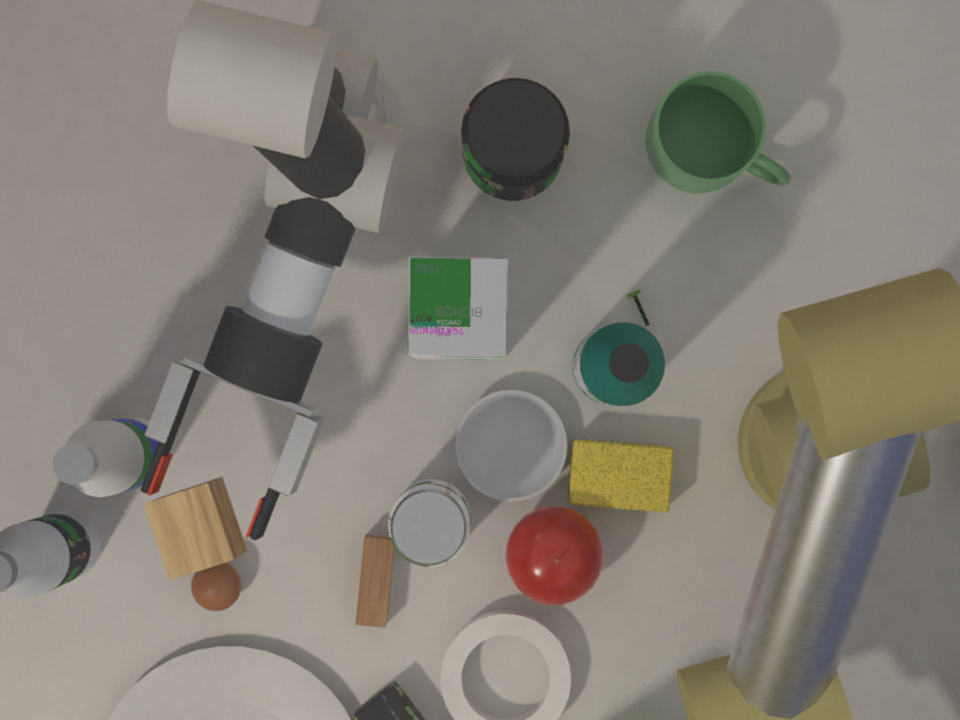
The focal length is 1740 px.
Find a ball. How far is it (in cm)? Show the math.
Pixel: (216, 587)
Edges: (193, 596), (240, 580)
Size in pixels = sqrt((240 - 193)^2 + (596 - 580)^2) = 50 px
Actual size: about 4.2 cm
Depth = focal length * actual size / size in pixels = 1740 * 4.2 / 50 = 146.2 cm
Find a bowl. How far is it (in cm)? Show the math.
Pixel: (511, 445)
Edges: (511, 390), (511, 501)
Size in pixels = 501 - 390 = 111 px
Actual size: about 9.5 cm
Depth = focal length * actual size / size in pixels = 1740 * 9.5 / 111 = 148.9 cm
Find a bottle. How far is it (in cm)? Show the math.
Pixel: (106, 456)
Edges: (102, 421), (108, 495)
Size in pixels = sqrt((108 - 102)^2 + (495 - 421)^2) = 74 px
Actual size: about 5.8 cm
Depth = focal length * actual size / size in pixels = 1740 * 5.8 / 74 = 136.4 cm
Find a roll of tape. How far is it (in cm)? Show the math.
Pixel: (505, 627)
Edges: (442, 665), (568, 665)
Size in pixels = 568 - 442 = 126 px
Actual size: about 10.7 cm
Depth = focal length * actual size / size in pixels = 1740 * 10.7 / 126 = 147.8 cm
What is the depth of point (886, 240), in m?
1.513
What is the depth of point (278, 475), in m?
1.346
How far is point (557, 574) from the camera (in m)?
1.433
